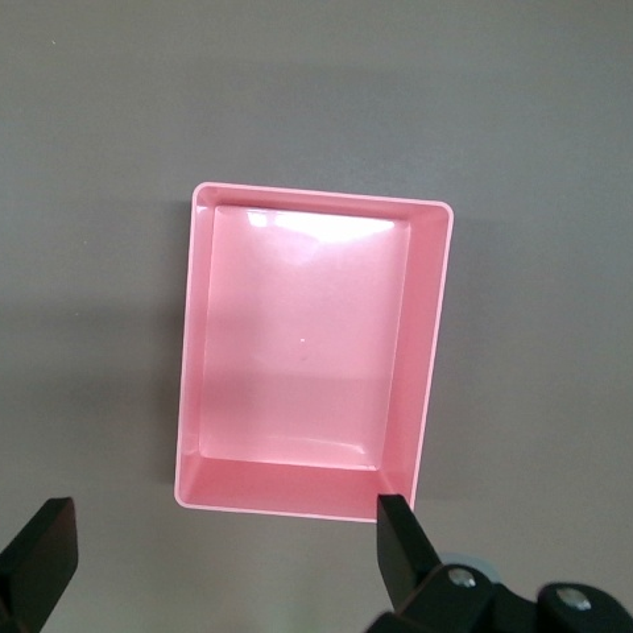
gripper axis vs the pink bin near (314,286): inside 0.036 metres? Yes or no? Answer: No.
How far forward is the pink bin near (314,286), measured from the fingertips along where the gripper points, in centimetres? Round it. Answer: 42 centimetres.
